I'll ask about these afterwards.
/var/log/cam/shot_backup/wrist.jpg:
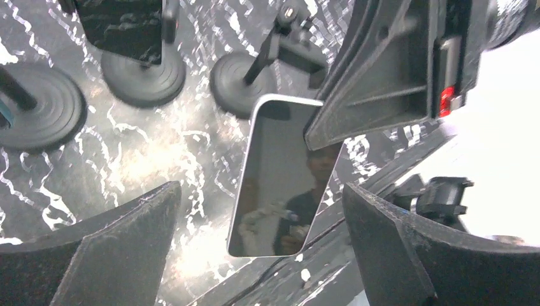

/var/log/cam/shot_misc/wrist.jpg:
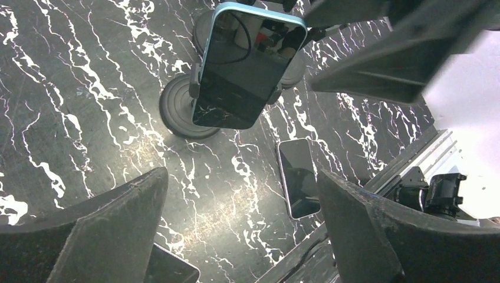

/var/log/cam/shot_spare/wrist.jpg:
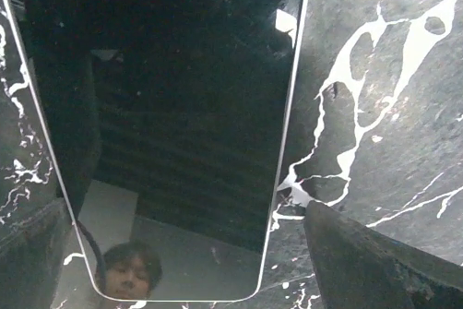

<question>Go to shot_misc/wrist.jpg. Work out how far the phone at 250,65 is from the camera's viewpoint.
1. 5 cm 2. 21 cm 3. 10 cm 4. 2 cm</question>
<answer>2</answer>
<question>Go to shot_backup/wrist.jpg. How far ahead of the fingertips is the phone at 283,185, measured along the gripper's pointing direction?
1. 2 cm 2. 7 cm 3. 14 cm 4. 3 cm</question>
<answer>4</answer>
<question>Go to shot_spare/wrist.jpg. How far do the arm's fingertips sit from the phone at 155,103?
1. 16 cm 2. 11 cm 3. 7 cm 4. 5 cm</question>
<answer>4</answer>
